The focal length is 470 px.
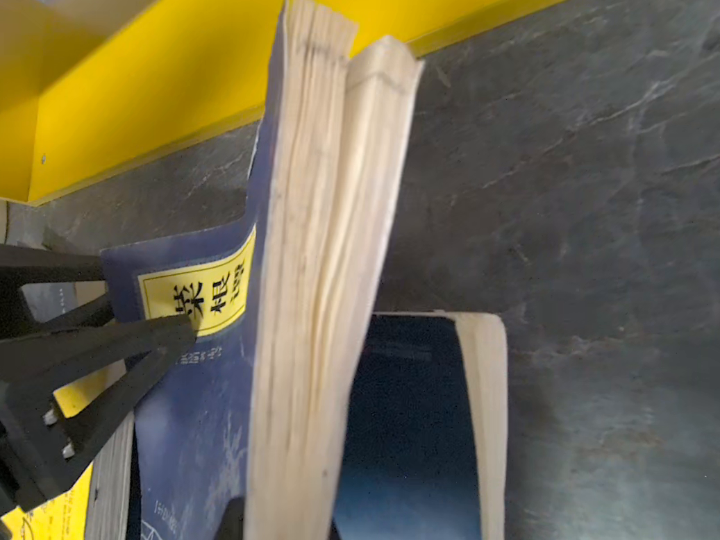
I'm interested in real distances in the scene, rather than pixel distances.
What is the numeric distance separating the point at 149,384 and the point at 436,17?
175 mm

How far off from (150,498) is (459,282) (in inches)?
6.16

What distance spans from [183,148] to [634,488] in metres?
0.268

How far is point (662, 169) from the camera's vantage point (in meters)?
0.152

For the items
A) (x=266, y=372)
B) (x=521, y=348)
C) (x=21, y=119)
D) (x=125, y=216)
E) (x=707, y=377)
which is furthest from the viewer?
(x=21, y=119)

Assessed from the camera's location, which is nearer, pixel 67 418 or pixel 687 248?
pixel 687 248

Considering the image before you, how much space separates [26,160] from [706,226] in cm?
50.8

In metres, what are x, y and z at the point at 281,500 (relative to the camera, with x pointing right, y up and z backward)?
(-0.012, -0.032, -0.068)

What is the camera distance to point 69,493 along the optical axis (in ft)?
0.625

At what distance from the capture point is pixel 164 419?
0.625 feet

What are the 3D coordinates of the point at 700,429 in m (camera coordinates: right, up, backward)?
(0.086, -0.038, -0.142)

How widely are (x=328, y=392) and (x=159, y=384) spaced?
15.1 cm

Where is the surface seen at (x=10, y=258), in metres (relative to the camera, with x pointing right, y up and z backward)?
(-0.146, 0.004, -0.172)

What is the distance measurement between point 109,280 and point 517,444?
0.547 ft

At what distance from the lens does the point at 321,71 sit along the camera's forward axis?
0.074 metres

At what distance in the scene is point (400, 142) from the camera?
0.079m

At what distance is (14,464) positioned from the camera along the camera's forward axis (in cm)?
14.3

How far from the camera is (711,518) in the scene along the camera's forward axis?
139mm

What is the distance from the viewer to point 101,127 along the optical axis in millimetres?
338

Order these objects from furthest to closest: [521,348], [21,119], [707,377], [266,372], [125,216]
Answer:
[21,119] → [125,216] → [521,348] → [707,377] → [266,372]

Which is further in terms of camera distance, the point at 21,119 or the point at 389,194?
the point at 21,119

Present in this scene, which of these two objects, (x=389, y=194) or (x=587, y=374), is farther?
(x=587, y=374)

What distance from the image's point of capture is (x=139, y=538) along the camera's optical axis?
0.202 m
